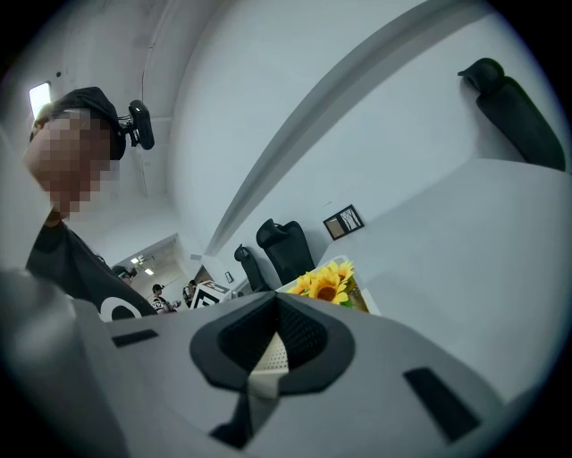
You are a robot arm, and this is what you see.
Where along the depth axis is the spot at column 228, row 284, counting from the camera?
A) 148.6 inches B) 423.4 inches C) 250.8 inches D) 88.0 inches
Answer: D)
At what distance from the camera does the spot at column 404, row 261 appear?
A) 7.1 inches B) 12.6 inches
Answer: B)
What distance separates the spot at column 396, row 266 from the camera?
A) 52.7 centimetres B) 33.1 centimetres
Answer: B)
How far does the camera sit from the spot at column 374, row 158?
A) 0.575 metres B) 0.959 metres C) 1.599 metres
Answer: A)
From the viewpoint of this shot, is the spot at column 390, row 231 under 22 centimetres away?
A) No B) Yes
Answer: A)
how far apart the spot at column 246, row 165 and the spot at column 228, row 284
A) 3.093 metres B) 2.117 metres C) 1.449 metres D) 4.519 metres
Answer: B)
